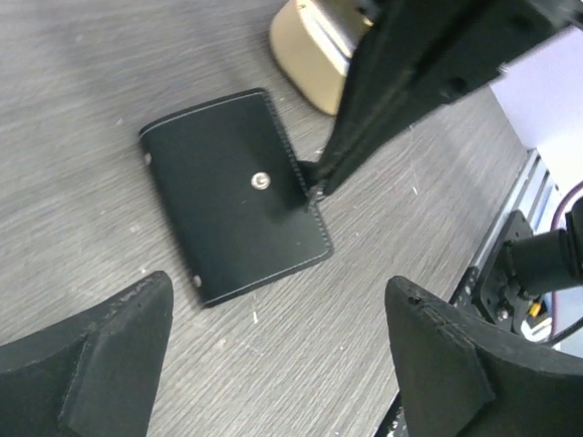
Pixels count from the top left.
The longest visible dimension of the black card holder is 104 mm.
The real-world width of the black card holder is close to 74 mm.
